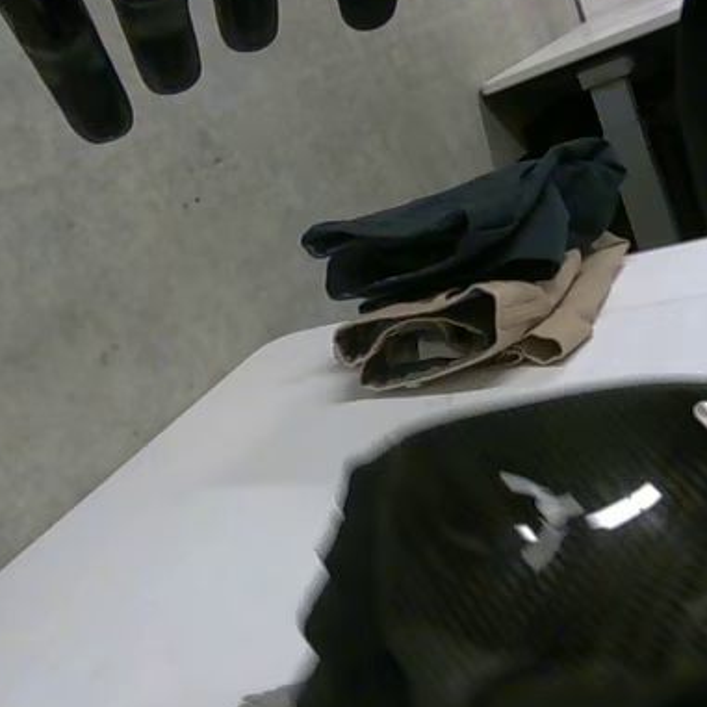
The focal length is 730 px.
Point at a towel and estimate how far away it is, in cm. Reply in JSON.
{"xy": [500, 321], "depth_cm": 54.2}
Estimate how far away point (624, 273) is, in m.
0.682
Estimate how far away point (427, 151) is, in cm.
146.8
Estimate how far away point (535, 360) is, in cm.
57.9
